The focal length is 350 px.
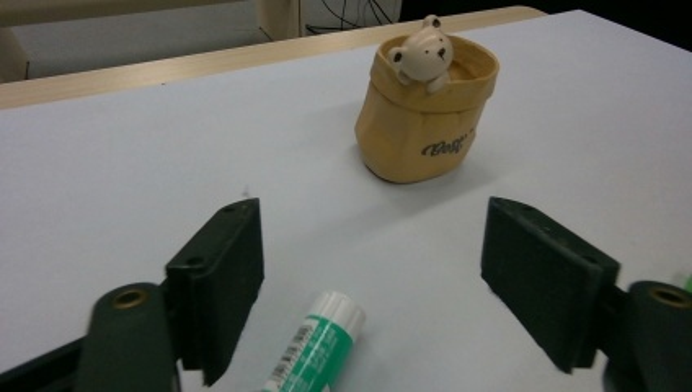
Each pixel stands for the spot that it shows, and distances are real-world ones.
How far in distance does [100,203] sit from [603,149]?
383mm

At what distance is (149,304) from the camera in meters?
0.061

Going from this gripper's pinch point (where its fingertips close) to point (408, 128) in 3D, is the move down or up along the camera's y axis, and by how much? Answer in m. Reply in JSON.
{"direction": "up", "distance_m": 0.048}

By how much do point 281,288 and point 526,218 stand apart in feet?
0.449

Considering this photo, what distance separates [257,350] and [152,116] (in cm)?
21.9

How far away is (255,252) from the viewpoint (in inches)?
3.59

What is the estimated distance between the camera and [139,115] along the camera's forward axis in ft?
0.947

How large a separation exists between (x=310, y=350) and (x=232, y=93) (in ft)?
0.828

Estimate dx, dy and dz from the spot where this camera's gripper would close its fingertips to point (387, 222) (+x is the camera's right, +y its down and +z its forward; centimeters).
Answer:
(1.7, 1.1, 11.1)

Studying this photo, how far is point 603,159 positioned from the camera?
0.287 meters

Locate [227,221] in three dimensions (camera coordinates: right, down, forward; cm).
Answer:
(-2.8, 0.6, 8.5)

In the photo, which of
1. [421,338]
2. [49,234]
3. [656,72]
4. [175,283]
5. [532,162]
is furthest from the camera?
[656,72]

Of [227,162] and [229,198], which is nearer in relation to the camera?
[229,198]

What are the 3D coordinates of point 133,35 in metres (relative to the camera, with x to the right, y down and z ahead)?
(-1.153, -0.874, 1.911)

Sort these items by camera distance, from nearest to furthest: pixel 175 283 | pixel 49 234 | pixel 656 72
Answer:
pixel 175 283
pixel 49 234
pixel 656 72

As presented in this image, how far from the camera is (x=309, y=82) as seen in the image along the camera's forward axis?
34.4cm

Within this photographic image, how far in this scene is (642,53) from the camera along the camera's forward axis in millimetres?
465

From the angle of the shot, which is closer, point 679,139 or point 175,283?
point 175,283

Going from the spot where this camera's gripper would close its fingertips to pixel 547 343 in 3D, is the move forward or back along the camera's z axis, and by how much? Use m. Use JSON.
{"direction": "back", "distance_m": 0.039}

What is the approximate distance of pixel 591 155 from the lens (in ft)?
0.945

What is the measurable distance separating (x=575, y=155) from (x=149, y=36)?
7.272ft

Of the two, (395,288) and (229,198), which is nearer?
(395,288)

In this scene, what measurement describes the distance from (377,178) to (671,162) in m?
0.250

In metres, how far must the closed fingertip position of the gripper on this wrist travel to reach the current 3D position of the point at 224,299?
0.056

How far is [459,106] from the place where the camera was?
21.0 cm

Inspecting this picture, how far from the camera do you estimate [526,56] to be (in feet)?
1.395

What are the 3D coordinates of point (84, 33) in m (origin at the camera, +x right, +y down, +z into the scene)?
(-1.404, -0.873, 1.889)
